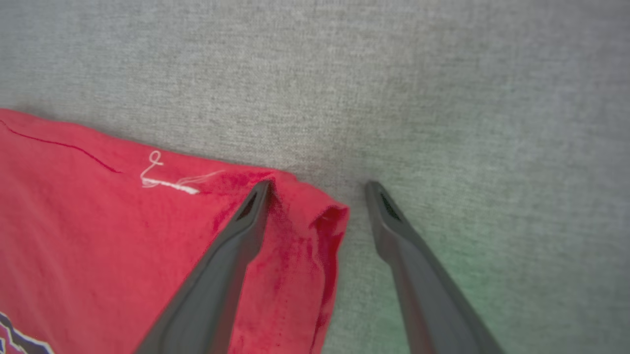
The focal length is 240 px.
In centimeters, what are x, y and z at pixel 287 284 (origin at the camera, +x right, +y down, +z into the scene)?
(-1.1, 4.5, 9.8)

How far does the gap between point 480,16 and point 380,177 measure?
6.6 centimetres

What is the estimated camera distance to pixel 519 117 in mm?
81

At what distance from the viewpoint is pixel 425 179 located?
8.8cm

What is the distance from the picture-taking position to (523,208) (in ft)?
0.273

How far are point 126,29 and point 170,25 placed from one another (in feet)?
0.083

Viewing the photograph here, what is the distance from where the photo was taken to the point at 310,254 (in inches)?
3.73

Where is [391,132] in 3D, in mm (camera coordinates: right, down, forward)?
(28, -15, 89)

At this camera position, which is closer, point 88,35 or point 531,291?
point 531,291

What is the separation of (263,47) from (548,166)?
0.374 feet

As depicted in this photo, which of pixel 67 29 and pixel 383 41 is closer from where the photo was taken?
pixel 383 41

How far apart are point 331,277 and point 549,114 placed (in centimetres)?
9.8

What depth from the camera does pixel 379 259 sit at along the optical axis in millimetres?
94

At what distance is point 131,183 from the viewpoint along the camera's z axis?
109 millimetres

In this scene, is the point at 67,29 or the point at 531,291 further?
the point at 67,29

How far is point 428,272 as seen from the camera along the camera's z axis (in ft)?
0.225

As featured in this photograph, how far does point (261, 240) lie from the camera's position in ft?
0.289
